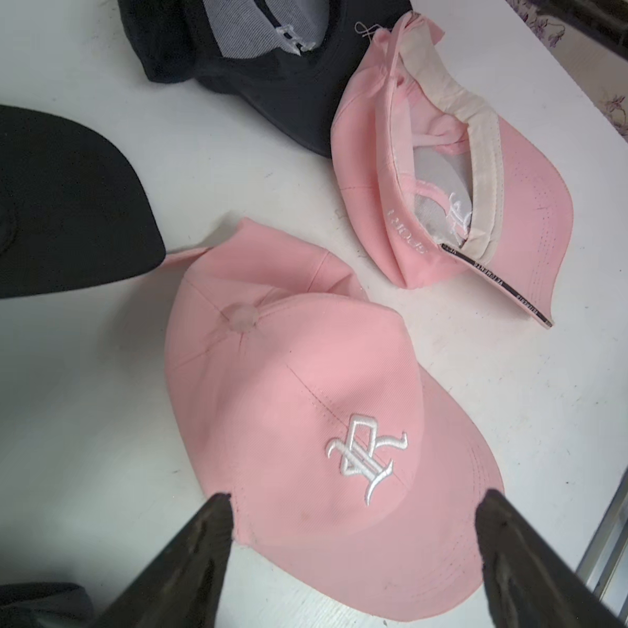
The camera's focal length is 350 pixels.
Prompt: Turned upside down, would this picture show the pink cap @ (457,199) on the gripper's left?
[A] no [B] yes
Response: [B]

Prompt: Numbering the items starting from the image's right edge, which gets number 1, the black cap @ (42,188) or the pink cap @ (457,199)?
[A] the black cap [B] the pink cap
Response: [B]

